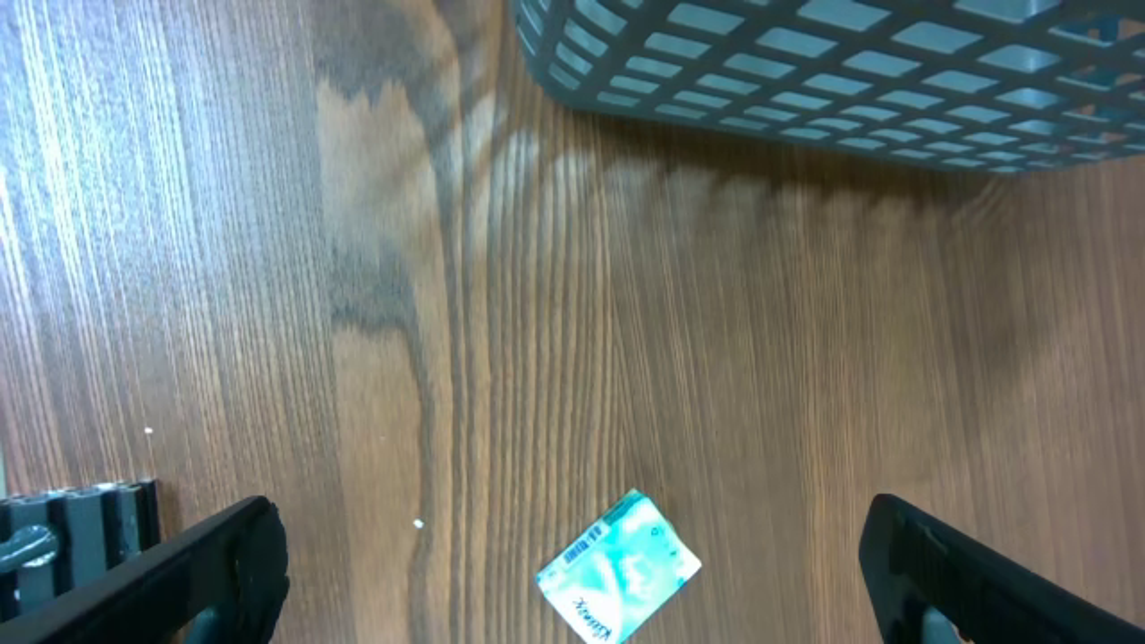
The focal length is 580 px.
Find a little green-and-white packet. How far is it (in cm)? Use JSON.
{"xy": [618, 567], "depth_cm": 30.7}
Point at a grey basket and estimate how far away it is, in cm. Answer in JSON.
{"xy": [805, 74], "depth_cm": 22.4}
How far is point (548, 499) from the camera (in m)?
0.32
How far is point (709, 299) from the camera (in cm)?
35.1
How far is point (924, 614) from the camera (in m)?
0.08
